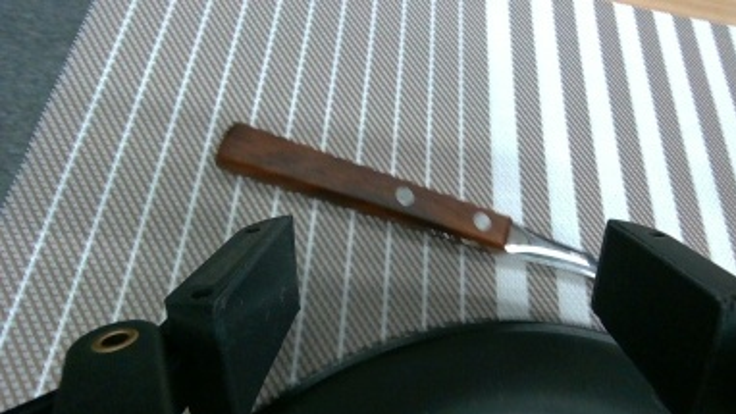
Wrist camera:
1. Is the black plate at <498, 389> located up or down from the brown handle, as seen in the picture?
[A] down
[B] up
[A]
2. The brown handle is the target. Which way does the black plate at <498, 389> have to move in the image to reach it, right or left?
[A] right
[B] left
[B]
